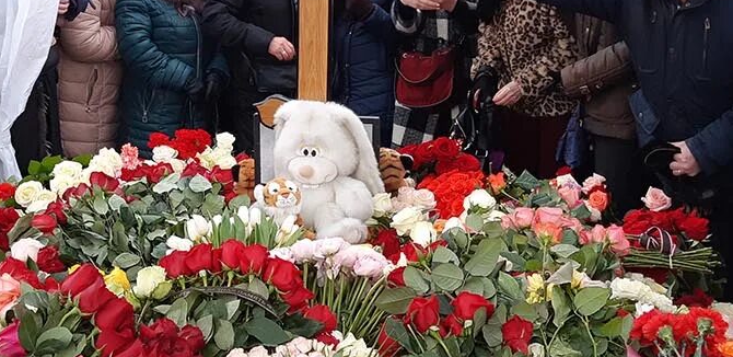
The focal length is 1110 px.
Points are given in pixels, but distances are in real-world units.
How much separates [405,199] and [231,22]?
174 centimetres

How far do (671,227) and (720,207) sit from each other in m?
0.93

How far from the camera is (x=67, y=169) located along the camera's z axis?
3.29 m

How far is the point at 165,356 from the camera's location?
6.00 ft

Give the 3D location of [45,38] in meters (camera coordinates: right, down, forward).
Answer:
(-1.11, -0.48, 3.79)

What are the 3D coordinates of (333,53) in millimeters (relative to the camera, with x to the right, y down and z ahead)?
(-131, -490, 4320)

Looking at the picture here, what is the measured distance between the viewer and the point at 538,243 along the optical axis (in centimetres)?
272

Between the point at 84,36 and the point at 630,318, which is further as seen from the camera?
the point at 84,36

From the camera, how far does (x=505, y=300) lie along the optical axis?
2.30 meters

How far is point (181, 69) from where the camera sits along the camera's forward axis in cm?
466

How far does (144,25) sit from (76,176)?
1493mm

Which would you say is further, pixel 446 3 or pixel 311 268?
pixel 446 3

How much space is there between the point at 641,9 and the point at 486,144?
3.46 ft

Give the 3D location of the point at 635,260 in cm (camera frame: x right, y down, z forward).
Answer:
(68, 21, 284)

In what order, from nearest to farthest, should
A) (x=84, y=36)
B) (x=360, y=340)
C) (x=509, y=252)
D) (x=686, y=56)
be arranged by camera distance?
1. (x=360, y=340)
2. (x=509, y=252)
3. (x=686, y=56)
4. (x=84, y=36)

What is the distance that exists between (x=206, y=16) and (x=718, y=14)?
2086mm

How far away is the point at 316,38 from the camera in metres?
3.22

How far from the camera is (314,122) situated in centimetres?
271

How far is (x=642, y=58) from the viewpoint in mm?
3671

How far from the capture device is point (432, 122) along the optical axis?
15.6 feet

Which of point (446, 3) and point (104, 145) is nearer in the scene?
point (446, 3)

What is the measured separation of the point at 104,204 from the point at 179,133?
72 centimetres

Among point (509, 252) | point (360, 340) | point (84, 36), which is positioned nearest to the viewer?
point (360, 340)
